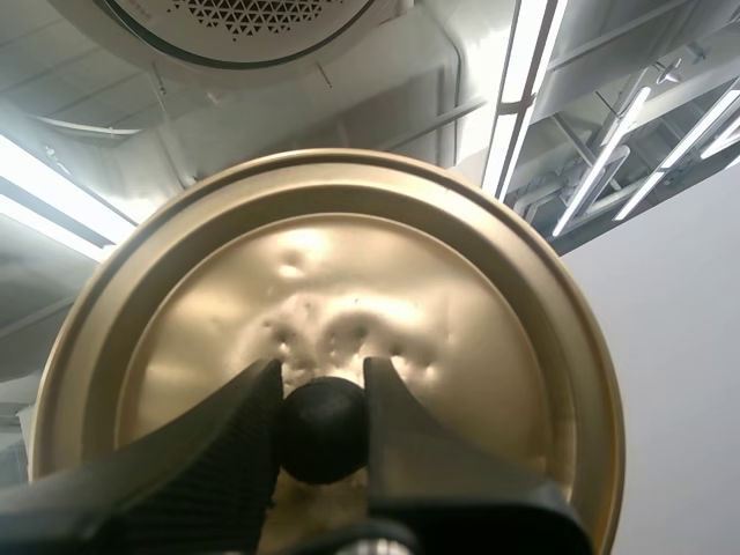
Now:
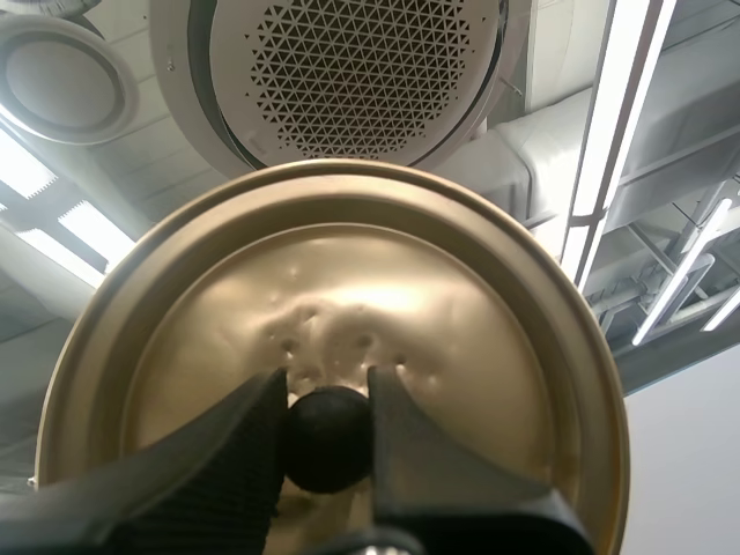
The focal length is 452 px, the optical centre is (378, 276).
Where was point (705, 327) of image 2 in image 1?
[616, 217]
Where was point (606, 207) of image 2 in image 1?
[534, 94]
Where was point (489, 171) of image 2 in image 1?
[416, 52]
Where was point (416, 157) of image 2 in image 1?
[335, 29]
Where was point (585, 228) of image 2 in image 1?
[513, 116]
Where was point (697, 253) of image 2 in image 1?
[615, 145]
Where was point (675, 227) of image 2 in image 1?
[597, 118]
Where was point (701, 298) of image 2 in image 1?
[614, 190]
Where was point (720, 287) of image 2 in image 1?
[632, 178]
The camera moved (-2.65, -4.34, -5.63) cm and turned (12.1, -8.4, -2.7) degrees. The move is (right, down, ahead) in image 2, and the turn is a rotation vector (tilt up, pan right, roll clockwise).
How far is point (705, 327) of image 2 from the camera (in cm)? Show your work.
In image 1: (616, 217)
Lens distortion: small
Corrected for the turn = (616, 217) rotated by (-12.1, 8.4, 2.7) degrees = (708, 326)
Disparity in x = 708 − 705 = 3 px, too small to triangulate
Estimated depth ≈ 546.0 cm
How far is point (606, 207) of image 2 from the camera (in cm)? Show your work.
In image 1: (534, 94)
Lens distortion: small
Corrected for the turn = (534, 94) rotated by (-12.1, 8.4, 2.7) degrees = (607, 199)
Disparity in y = 199 − 207 = -8 px, too small to triangulate
Estimated depth ≈ 232.9 cm
